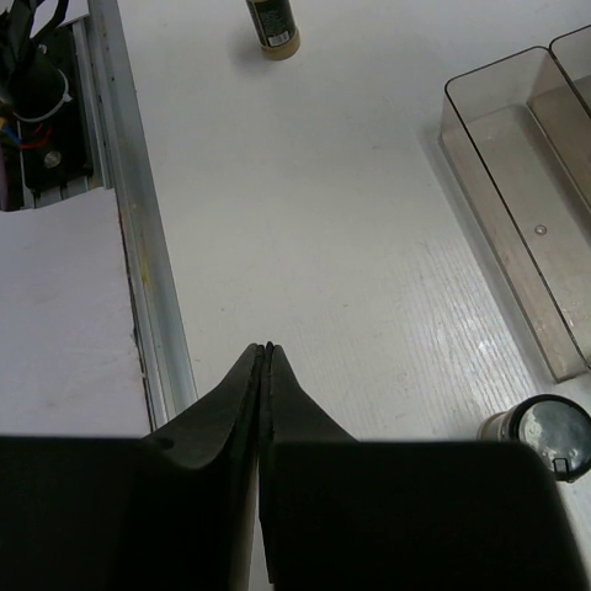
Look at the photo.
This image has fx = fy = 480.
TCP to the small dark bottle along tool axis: 38.7 centimeters
